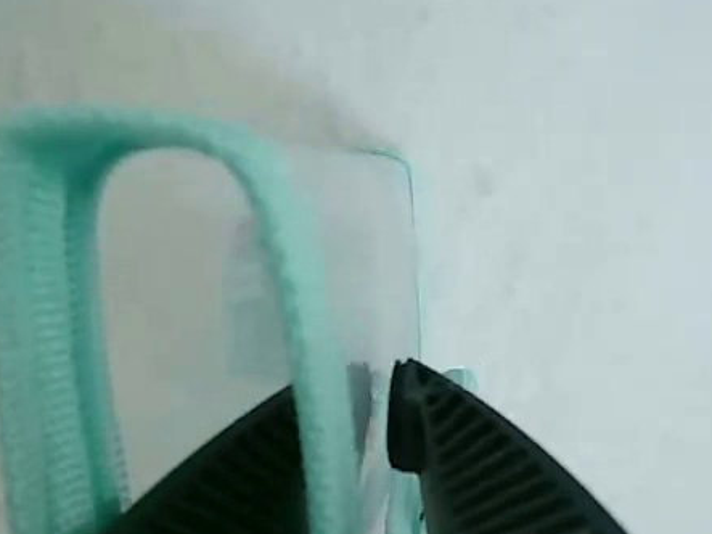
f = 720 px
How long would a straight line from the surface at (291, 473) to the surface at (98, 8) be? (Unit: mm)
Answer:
Best guess: 224 millimeters.
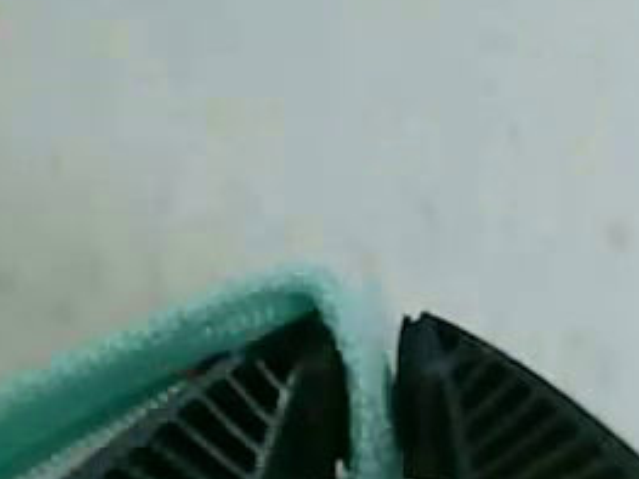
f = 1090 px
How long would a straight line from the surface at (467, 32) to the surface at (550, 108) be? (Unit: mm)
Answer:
Best guess: 40 millimeters.
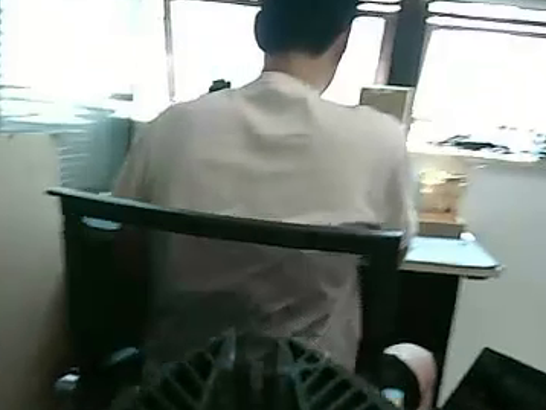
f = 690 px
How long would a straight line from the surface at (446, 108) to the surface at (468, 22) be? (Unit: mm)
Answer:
Best guess: 270 millimeters.
